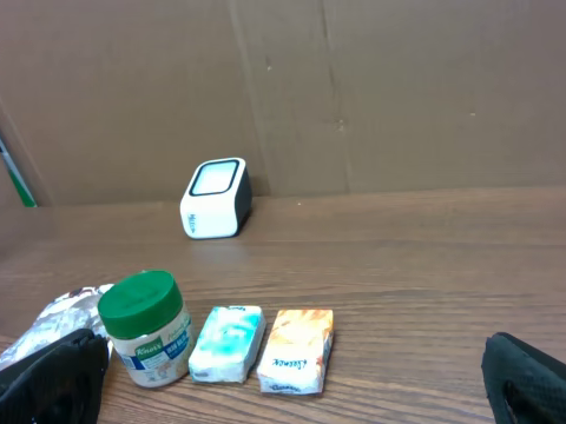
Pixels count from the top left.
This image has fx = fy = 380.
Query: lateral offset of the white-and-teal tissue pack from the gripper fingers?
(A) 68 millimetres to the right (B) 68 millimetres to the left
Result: (B) 68 millimetres to the left
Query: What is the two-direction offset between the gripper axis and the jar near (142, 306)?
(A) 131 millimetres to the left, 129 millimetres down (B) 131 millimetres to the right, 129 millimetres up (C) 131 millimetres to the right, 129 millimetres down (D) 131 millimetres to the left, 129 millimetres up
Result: (A) 131 millimetres to the left, 129 millimetres down
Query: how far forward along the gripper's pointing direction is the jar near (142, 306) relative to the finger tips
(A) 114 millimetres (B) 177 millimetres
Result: (B) 177 millimetres
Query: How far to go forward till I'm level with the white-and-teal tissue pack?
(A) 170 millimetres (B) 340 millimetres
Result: (A) 170 millimetres
